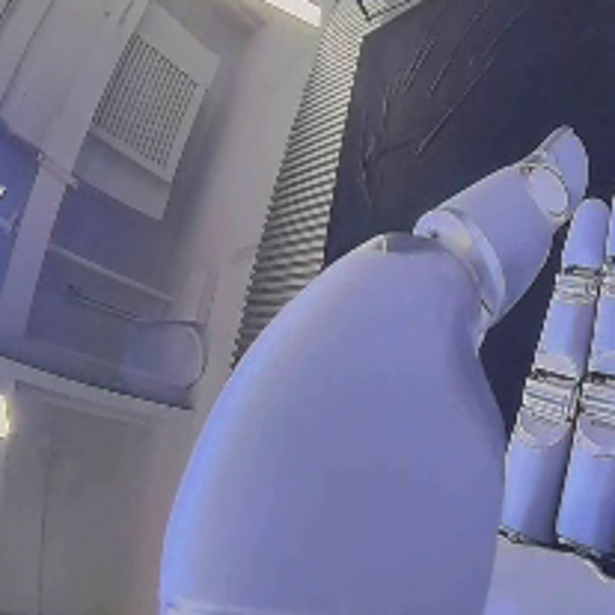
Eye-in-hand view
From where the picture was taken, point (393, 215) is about 3 feet away.
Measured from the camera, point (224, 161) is 7 feet away.
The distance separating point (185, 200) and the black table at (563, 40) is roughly 6 feet.
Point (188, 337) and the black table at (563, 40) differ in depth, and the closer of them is the black table at (563, 40).
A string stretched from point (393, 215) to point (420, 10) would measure 2 feet.
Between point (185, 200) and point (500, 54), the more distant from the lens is point (185, 200).
